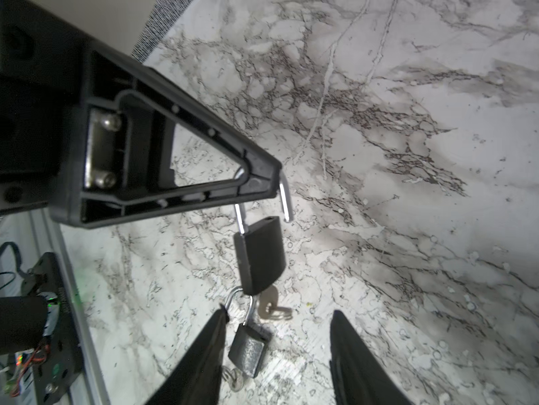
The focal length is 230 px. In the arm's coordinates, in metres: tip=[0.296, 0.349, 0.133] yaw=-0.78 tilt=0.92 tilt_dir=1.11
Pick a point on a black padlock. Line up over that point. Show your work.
Black padlock: pixel (260, 255)
Spot straight below the gripper: (328, 308)
Error right in the image ≈ -0.009 m
Error up in the image ≈ 0.026 m
Image right, in the arm's axes = (cos(yaw), sin(yaw)) = (cos(-0.78), sin(-0.78)) = (0.711, -0.703)
Image up, in the arm's axes = (-sin(yaw), cos(yaw)) = (0.703, 0.711)
Move = error right × image right + error up × image up = -0.009 × (0.711, -0.703) + 0.026 × (0.703, 0.711) = (0.012, 0.025) m
Goal = tip + move = (0.296, 0.349) + (0.012, 0.025) = (0.308, 0.374) m
Distance to move = √(0.012² + 0.025²) = 0.028 m
Already lined up (within 0.02 m)? 0.028 ≥ 0.02, so no
